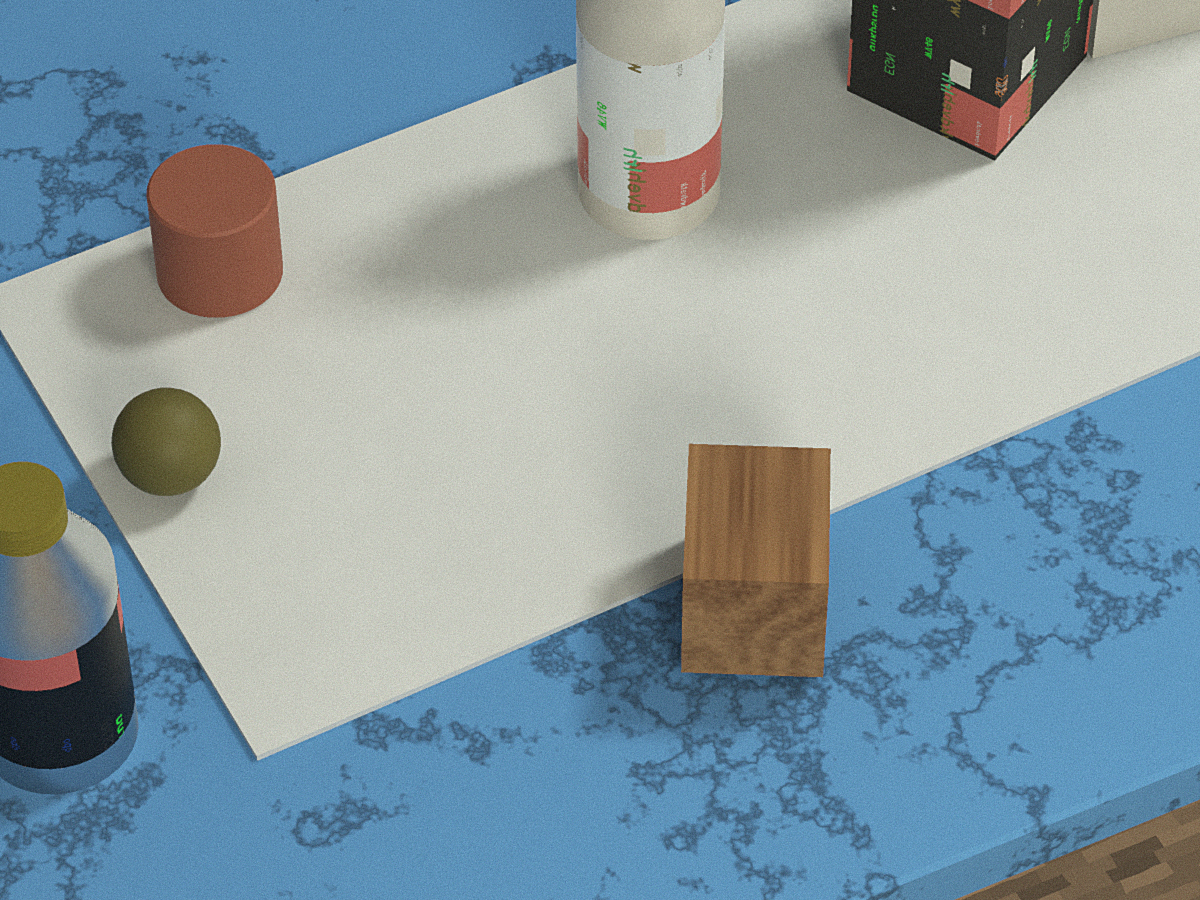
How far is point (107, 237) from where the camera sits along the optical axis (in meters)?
1.59

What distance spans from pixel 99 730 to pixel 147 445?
121 millimetres

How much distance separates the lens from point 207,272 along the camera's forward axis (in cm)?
153.7

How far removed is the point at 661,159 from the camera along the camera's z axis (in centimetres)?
154.9

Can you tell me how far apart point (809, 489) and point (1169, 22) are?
323 mm

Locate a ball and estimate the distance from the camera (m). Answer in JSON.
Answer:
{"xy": [166, 441], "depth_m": 1.471}

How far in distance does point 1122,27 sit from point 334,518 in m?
0.39

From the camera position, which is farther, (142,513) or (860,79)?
(860,79)

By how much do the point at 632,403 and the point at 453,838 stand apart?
0.20 m

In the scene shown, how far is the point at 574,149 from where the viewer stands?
1615 mm

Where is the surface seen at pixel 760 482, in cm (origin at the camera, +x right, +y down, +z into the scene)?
(5.6, 1.1, 143.4)

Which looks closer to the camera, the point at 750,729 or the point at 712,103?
the point at 750,729

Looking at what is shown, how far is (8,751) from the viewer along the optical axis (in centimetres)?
140.4

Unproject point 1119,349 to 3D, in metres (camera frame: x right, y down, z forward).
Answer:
(0.196, -0.038, 1.545)

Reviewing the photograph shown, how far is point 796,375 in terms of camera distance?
1538 millimetres

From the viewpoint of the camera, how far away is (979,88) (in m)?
1.59

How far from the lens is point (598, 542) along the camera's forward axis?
1.49 m

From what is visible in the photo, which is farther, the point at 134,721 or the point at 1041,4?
the point at 1041,4
